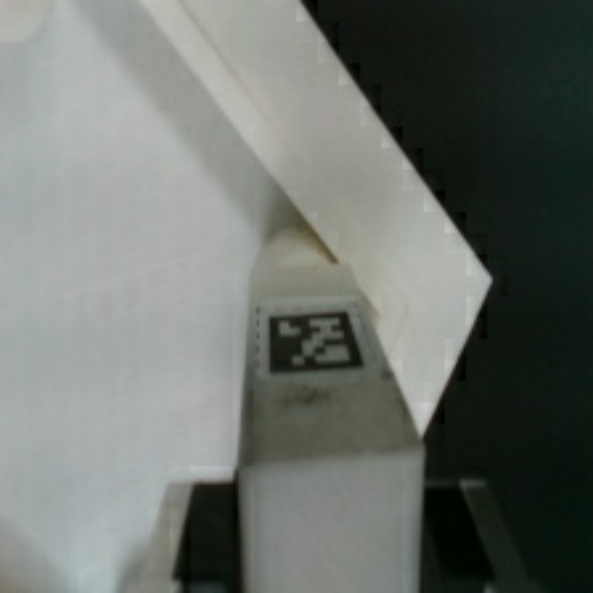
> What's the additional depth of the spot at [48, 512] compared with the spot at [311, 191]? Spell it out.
four centimetres
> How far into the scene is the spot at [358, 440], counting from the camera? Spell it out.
seven centimetres
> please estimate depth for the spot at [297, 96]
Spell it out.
twelve centimetres
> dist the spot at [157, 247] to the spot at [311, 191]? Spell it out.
six centimetres
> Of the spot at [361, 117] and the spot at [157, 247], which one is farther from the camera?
the spot at [157, 247]
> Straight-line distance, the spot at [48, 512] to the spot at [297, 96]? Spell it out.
fourteen centimetres
